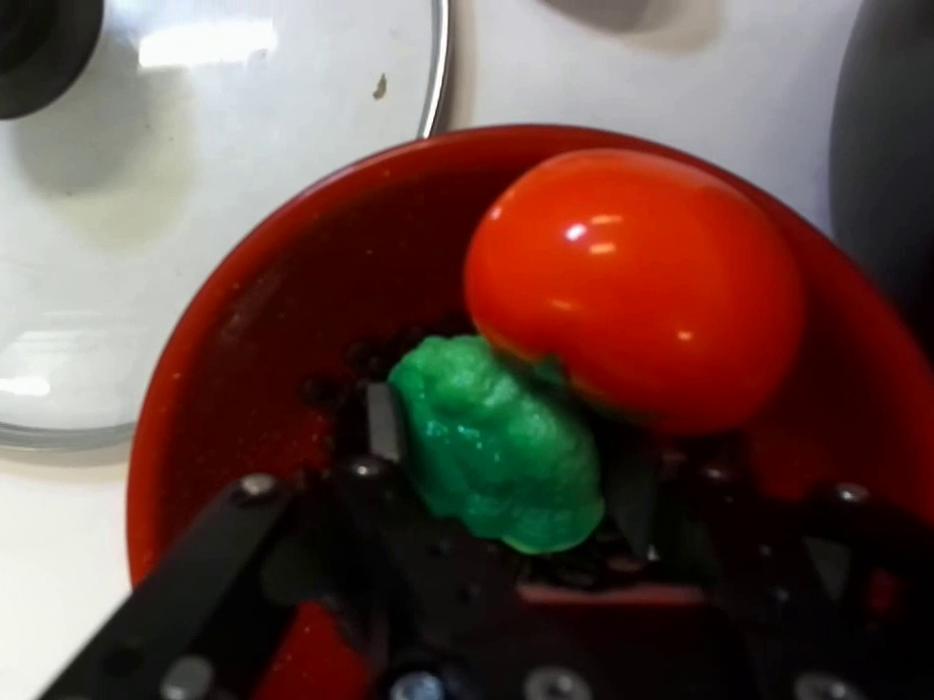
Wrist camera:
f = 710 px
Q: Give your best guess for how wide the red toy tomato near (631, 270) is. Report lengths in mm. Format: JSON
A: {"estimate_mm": 57}
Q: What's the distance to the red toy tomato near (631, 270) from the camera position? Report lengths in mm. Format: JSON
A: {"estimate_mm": 118}
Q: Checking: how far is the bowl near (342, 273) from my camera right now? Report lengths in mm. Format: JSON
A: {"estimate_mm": 169}
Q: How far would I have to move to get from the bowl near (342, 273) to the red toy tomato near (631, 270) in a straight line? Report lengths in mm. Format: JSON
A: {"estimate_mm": 72}
